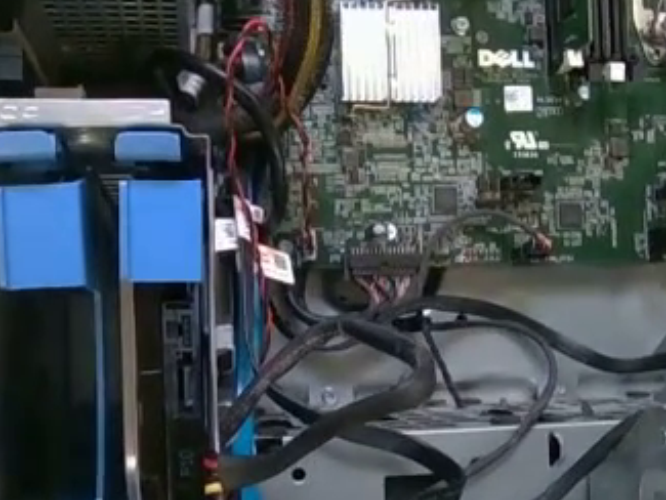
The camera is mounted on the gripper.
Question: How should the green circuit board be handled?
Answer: Turn off the power, ground yourself against static, and hold the board only by its edges.

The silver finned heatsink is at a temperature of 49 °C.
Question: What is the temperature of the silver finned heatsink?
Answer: 49 °C

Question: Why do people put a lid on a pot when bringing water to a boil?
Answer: The lid traps heat and steam, so the water boils sooner.

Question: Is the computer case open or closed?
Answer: Open

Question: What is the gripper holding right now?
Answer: Nothing, no gripper in view

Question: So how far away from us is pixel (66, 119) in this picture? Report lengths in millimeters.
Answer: 205 mm

